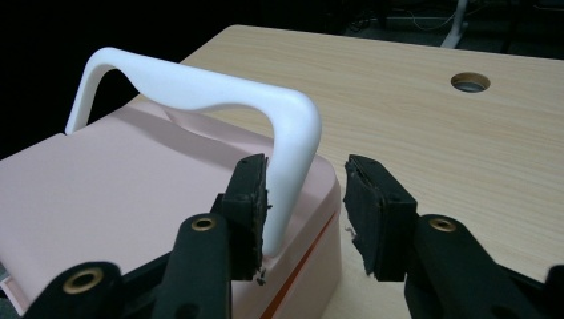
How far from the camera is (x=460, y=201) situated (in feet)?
0.994

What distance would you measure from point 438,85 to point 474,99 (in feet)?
0.174

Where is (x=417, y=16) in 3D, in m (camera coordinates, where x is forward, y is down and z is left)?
(1.788, -0.889, -0.843)

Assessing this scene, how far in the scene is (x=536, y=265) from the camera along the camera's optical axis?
0.252m

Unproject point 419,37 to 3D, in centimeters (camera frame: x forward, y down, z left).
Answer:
(163.3, -69.0, -78.5)

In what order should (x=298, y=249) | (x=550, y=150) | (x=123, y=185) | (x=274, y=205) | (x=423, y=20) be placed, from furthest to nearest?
(x=423, y=20)
(x=550, y=150)
(x=123, y=185)
(x=298, y=249)
(x=274, y=205)

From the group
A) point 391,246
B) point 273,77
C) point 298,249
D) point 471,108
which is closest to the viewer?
point 391,246

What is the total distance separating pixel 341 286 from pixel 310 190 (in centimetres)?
14.6

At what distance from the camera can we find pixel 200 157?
8.23 inches

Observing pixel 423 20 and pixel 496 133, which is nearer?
pixel 496 133

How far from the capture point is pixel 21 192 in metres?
0.194

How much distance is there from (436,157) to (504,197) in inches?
3.07

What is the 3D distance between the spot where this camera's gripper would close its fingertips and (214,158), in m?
0.109

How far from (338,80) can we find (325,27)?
4.693ft

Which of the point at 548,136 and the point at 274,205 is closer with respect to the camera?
the point at 274,205

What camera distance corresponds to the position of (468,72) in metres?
0.434

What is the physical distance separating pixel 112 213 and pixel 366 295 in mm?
220

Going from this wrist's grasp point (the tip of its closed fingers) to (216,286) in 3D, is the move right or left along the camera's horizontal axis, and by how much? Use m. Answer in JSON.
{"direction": "left", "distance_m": 0.021}

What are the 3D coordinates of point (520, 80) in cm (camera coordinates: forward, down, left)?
(40.2, -11.0, -33.5)

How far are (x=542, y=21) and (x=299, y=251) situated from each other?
2.037 m

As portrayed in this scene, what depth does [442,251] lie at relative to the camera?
61mm

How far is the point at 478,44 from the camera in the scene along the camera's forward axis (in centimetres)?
148.9

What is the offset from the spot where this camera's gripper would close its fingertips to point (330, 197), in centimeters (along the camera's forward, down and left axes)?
(6.1, 1.6, -2.1)

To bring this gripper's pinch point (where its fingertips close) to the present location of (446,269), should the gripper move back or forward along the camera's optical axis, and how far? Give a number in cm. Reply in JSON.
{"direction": "back", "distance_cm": 5.7}

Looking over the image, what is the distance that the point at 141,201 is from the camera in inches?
7.28

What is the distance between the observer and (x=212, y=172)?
0.196 m

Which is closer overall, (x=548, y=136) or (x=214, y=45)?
(x=548, y=136)
